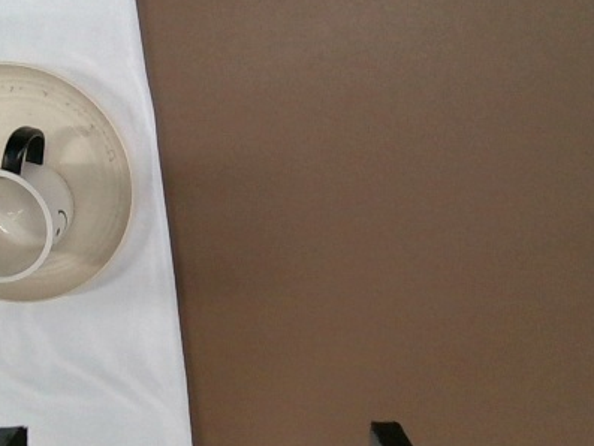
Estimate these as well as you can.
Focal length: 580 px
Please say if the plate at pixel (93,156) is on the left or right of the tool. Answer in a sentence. With the gripper as reference, the plate at pixel (93,156) sits to the left.
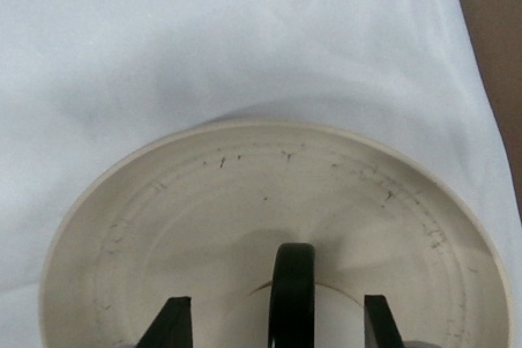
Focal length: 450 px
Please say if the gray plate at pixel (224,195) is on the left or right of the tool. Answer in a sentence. With the gripper as reference, the gray plate at pixel (224,195) sits to the left.
